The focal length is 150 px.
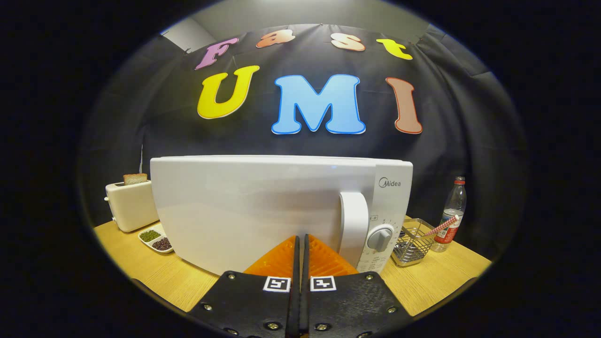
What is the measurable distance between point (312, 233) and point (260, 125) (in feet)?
1.534

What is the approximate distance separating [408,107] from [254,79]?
62.7 centimetres

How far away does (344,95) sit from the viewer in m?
0.464

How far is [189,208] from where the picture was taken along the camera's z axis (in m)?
0.148

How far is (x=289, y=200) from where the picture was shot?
14.4cm

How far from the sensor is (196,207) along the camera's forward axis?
0.483ft

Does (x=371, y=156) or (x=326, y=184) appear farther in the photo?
(x=371, y=156)

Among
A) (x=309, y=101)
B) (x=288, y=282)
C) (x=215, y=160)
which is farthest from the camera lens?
(x=309, y=101)

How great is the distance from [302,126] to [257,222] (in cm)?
41.6

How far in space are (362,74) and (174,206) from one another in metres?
0.716

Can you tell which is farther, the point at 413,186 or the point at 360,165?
the point at 413,186

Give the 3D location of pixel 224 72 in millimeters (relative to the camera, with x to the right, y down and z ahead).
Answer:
(-381, -561, 490)

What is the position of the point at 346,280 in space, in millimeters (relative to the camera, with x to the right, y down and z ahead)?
(23, 66, 63)

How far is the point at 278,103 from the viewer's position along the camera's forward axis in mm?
485

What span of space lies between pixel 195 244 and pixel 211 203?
0.309ft

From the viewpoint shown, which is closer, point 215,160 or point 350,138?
point 215,160

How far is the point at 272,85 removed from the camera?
0.482 m

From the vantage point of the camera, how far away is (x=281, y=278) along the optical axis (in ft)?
0.218

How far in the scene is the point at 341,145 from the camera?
1.581 ft

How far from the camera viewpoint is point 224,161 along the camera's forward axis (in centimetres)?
14.1

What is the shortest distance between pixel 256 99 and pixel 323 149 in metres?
0.335

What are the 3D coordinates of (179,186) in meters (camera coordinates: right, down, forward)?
(-0.158, 0.016, 0.145)

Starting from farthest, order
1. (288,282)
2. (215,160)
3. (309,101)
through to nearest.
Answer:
(309,101)
(215,160)
(288,282)
